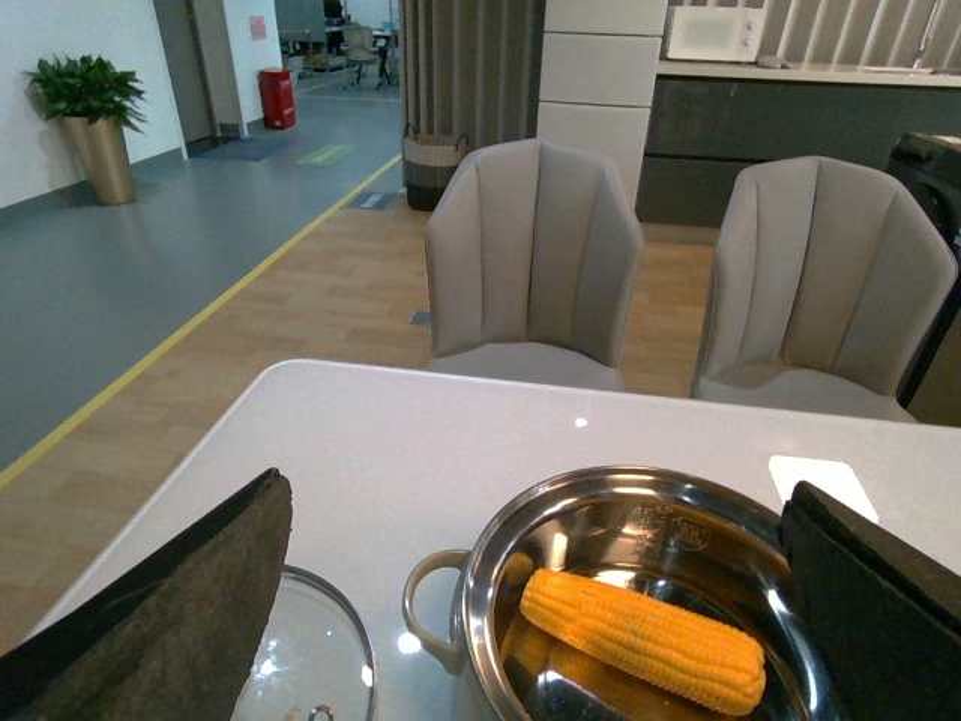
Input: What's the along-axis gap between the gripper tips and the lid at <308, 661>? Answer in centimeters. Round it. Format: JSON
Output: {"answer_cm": 21}
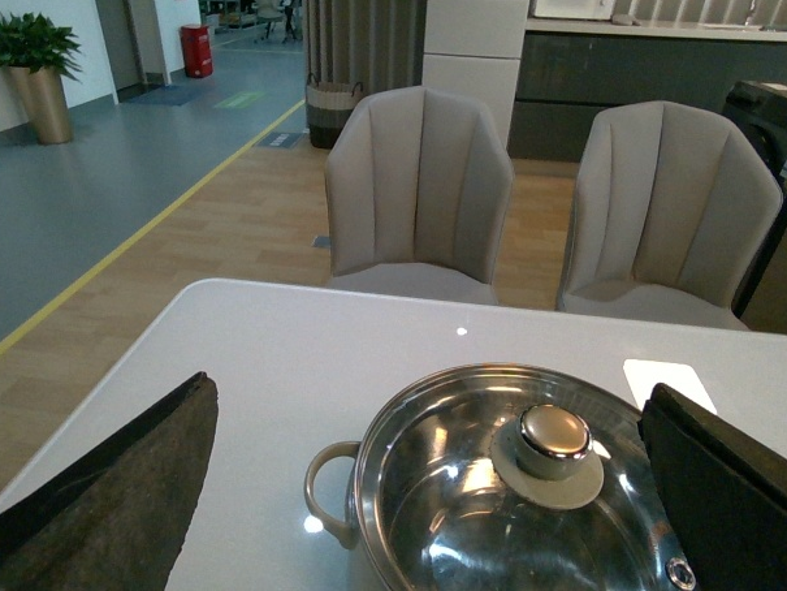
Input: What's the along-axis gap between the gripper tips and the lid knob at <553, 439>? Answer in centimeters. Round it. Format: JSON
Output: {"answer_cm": 15}
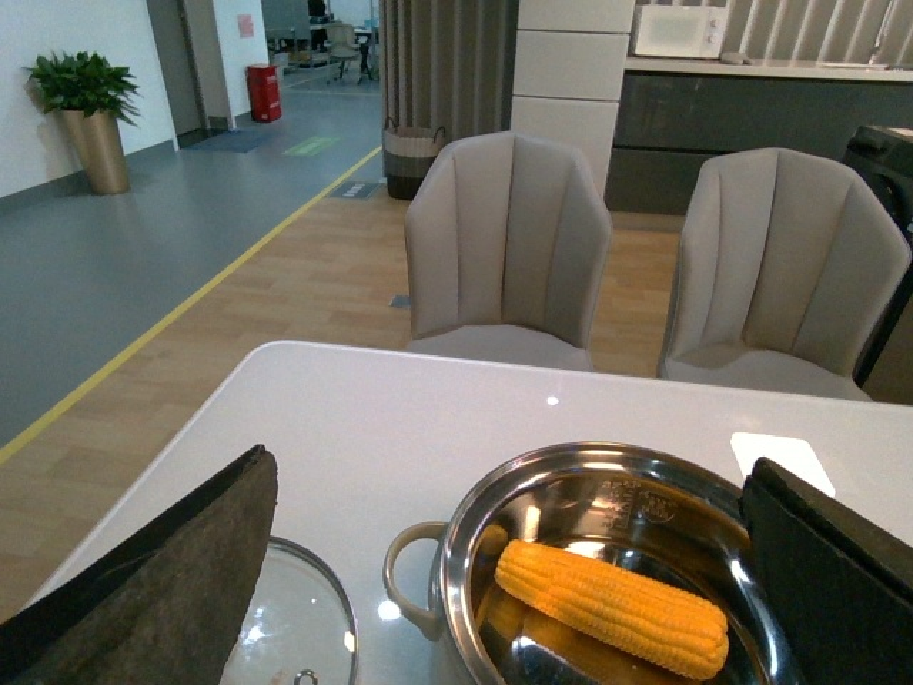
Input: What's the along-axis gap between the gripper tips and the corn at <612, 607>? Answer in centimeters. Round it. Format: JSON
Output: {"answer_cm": 17}
